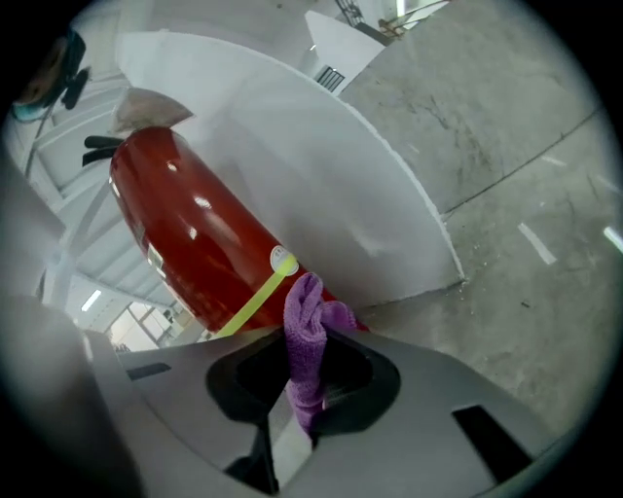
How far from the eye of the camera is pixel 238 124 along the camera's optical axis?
0.137 metres

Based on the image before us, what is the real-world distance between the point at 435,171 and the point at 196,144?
1.387 feet

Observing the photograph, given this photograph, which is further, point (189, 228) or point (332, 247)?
point (332, 247)

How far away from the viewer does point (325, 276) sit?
0.737 feet

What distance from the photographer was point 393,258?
15.2 centimetres

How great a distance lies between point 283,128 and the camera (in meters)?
0.122

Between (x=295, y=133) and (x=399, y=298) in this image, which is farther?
(x=399, y=298)

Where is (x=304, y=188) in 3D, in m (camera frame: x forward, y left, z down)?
(0.155, 0.004, -0.069)

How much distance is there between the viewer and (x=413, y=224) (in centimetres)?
12.1

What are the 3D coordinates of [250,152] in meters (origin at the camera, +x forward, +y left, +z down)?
(0.155, 0.071, -0.122)

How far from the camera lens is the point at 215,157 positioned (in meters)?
0.185

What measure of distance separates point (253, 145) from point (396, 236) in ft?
0.632

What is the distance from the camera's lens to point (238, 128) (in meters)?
0.141

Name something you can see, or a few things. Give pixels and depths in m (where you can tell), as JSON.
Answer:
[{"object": "white wall panel", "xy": [342, 185], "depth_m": 0.134}, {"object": "cloth", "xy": [309, 335]}, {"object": "yellow band", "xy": [254, 298]}]

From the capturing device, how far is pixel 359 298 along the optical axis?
217mm

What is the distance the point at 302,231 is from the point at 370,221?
3.51 inches

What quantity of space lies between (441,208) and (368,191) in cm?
21.8

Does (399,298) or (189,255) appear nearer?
(189,255)
